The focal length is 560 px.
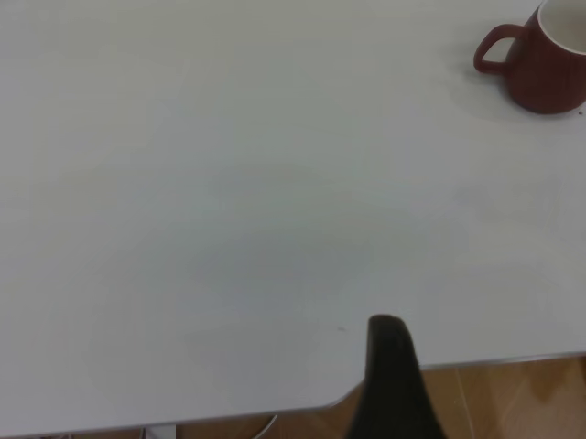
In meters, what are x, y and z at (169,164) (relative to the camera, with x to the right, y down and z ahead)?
(-0.127, -0.061, 0.549)

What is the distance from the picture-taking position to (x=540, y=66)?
533 mm

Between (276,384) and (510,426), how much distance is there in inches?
42.60

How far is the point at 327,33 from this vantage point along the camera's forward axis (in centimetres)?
62.4

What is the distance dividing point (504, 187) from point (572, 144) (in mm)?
91

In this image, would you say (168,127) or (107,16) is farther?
(107,16)

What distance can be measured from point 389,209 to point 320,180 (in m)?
0.073

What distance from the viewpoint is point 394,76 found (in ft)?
1.966

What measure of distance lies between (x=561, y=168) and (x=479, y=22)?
7.79 inches

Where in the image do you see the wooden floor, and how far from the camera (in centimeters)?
[513, 402], 136.8 centimeters

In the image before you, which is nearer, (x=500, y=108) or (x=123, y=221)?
(x=123, y=221)

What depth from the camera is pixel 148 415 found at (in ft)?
1.472

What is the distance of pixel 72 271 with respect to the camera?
50.0 centimetres

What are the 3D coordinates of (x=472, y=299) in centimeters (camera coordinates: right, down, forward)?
(15.2, 6.4, 49.3)

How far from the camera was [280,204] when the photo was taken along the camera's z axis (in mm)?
532

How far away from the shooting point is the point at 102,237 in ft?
1.689

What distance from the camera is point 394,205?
20.97 inches

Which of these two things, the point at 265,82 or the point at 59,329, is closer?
the point at 59,329
